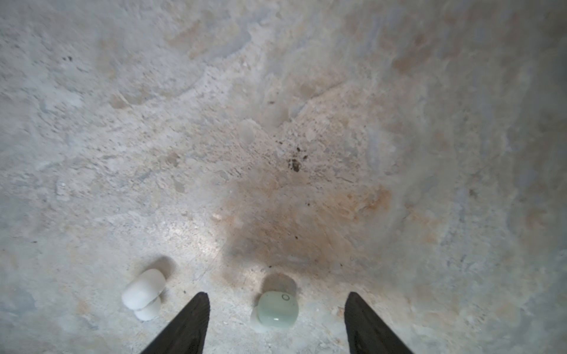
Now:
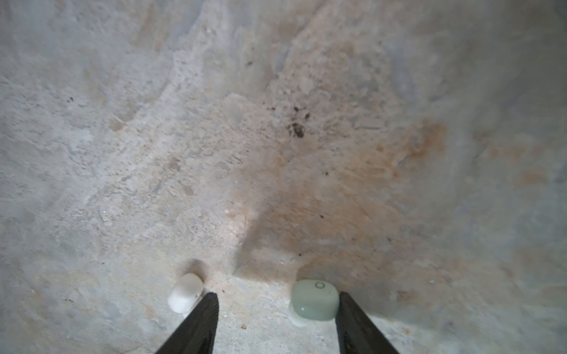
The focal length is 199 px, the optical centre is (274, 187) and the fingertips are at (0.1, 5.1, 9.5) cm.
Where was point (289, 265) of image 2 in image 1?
[258, 274]
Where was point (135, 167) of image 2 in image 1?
[125, 149]
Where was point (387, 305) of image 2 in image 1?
[328, 317]
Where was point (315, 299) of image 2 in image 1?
[281, 309]
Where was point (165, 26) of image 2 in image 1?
[206, 43]
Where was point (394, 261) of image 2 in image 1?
[341, 283]
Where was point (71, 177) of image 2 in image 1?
[30, 135]
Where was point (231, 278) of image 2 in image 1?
[198, 280]
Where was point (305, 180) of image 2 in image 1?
[291, 205]
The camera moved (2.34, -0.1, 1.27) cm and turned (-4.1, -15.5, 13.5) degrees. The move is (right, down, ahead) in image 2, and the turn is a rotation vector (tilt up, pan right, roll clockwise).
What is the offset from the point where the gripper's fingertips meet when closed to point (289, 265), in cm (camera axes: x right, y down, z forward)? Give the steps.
Match in image 1: (258, 274)
Lens distortion: small
Corrected for the turn = (258, 274) rotated by (4.1, 15.5, -13.5) degrees = (331, 255)
Disparity in x = 331 - 289 = 42 px
Pixels from centre = 331 - 274 = 57 px
Depth = (focal length * move right - pixels from centre * move ahead) / disparity = (199 * 2.34 - 57 * 1.27) / 42 = (465.66 - 72.39) / 42 = 393.27 / 42 = 9.4 cm
Right of the camera ~ 0.7 cm
Down from the camera ~ 3.4 cm
Offset = (right, down, depth) - fingertips = (0.7, 3.4, 9.4) - (0.1, 5.1, 9.5) = (0.6, -1.7, -0.1) cm
Would the fingertips close on that exact spot? maybe
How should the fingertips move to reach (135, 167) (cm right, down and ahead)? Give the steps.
Match in image 1: (125, 149)
Lens distortion: small
Corrected for the turn = (125, 149) rotated by (4.1, 15.5, -13.5) degrees = (190, 166)
Disparity in x = 190 - 135 = 55 px
Pixels from centre = 190 - 274 = -84 px
Depth = (focal length * move right - pixels from centre * move ahead) / disparity = (199 * 2.34 - (-84) * 1.27) / 55 = (465.66 - (-106.68)) / 55 = 572.34 / 55 = 10.4 cm
Right of the camera = (x - centre x) * depth / focal length = (135 - 274) * 10.4 / 199 = -7.3 cm
Down from the camera = (y - centre y) * depth / focal length = (167 - 187) * 10.4 / 199 = -1.0 cm
Offset = (right, down, depth) - fingertips = (-7.3, -1.0, 10.4) - (0.1, 5.1, 9.5) = (-7.4, -6.1, 0.9) cm
Would the fingertips close on that exact spot? no
